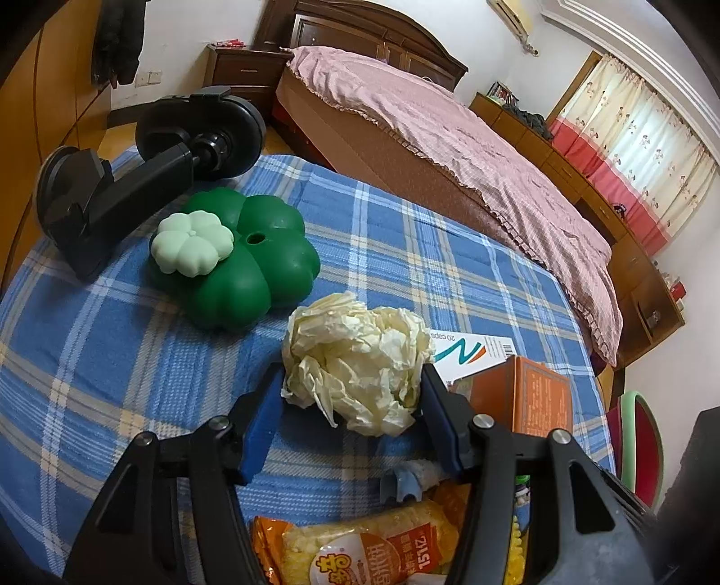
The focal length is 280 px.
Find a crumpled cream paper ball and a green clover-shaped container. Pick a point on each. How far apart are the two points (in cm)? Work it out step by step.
Crumpled cream paper ball: at (356, 360), depth ≈ 9.9 cm
Green clover-shaped container: at (239, 266), depth ≈ 11.7 cm
Offset across the image ≈ 6.5 cm
Depth offset = 11.7 − 9.9 = 1.8 cm
Total distance = √(offset across the image² + depth offset²) = √(6.5² + 1.8²) = 6.7 cm
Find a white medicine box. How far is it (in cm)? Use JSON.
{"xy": [473, 356], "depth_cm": 15.1}
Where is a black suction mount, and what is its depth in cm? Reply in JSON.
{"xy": [135, 171], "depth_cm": 10.4}
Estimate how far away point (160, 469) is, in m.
0.054
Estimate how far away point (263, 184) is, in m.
0.201
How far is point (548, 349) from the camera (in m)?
0.225
